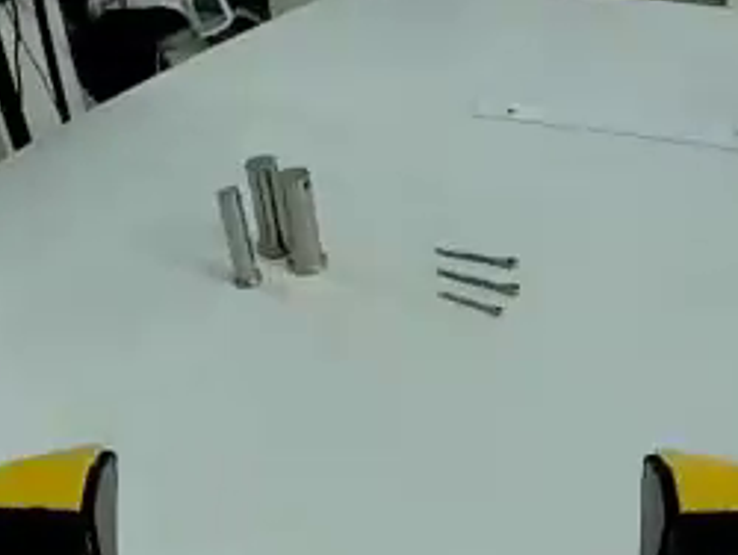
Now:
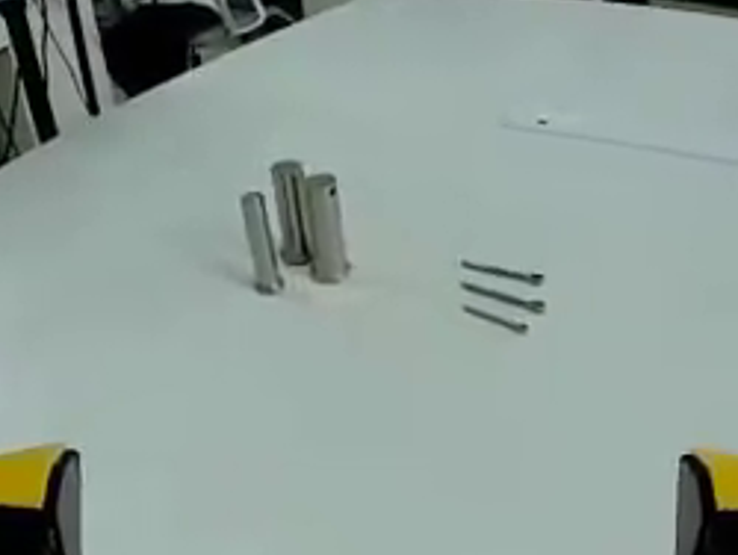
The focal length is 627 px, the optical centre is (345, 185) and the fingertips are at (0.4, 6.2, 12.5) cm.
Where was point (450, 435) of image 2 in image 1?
[430, 419]
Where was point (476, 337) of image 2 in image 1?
[453, 325]
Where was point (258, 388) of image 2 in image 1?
[241, 379]
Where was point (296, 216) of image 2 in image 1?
[272, 210]
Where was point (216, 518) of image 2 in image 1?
[206, 508]
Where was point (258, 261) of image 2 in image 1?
[235, 255]
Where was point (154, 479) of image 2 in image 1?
[143, 474]
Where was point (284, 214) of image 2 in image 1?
[260, 207]
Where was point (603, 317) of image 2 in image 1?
[576, 303]
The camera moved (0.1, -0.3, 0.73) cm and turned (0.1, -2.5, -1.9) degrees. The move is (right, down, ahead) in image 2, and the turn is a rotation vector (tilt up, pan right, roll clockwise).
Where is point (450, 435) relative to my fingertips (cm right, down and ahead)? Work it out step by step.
Match in image 1: (430, 419)
Lens distortion: too large to triangulate
Depth by eye ≈ 26.1 cm
Right of the camera ≈ 4.7 cm
Down from the camera ≈ 11.1 cm
From the fingertips = (right, down, depth) - fingertips = (4.7, 11.1, 26.1) - (0.4, 6.2, 12.5) = (4.3, 4.9, 13.6) cm
Would the fingertips close on that exact spot? no
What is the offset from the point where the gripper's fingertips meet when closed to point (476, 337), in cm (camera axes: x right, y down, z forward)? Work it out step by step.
Match in image 1: (453, 325)
Lens distortion: small
Without the rotation = (453, 325) rotated by (-0.1, 2.5, 1.9) degrees = (477, 331)
Parallax in y = 331 - 337 = -6 px, too small to triangulate
Depth by eye ≈ 31.7 cm
Right of the camera ≈ 6.9 cm
Down from the camera ≈ 8.0 cm
From the fingertips = (right, down, depth) - fingertips = (6.9, 8.0, 31.7) - (0.4, 6.2, 12.5) = (6.5, 1.8, 19.2) cm
Would the fingertips close on that exact spot? no
